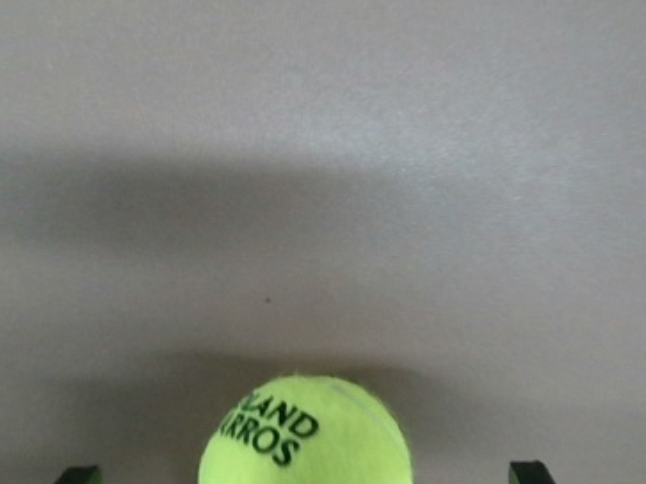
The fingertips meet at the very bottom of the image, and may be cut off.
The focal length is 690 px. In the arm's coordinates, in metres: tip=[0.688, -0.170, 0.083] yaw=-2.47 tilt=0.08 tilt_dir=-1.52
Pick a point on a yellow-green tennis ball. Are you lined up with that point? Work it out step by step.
Yellow-green tennis ball: pixel (306, 465)
Going straight down, the gripper lands at: (308, 435)
Offset right in the image ≈ -0.001 m
Offset up in the image ≈ -0.007 m
Image right, in the arm's axes = (cos(yaw), sin(yaw)) = (cos(-2.47), sin(-2.47)) = (-0.783, -0.622)
Image up, in the arm's axes = (-sin(yaw), cos(yaw)) = (0.622, -0.783)
Move = offset right × image right + offset up × image up = -0.001 × (-0.783, -0.622) + (-0.007) × (0.622, -0.783) = (-0.004, 0.006) m
Goal = tip + move = (0.688, -0.170) + (-0.004, 0.006) = (0.684, -0.164) m
Distance to move = √((-0.004)² + 0.006²) = 0.007 m
Lined up (within 0.02 m)? 0.007 < 0.02, so yes
